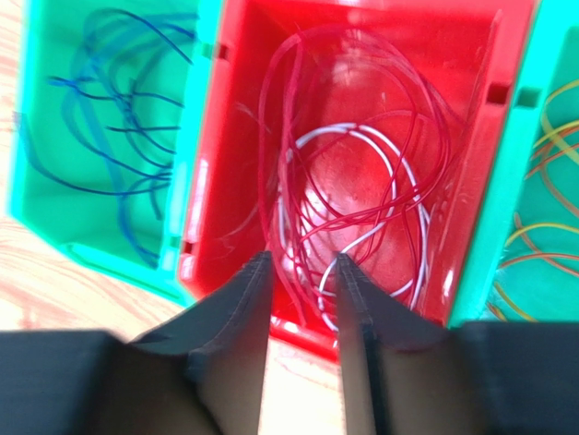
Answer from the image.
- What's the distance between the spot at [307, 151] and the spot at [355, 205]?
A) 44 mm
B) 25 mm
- A)
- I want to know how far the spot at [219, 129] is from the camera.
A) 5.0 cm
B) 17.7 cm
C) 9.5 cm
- B)
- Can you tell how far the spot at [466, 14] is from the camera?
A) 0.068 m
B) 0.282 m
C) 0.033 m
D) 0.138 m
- D)
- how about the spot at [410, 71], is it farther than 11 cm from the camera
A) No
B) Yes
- B)
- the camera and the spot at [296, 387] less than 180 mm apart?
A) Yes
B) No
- B)
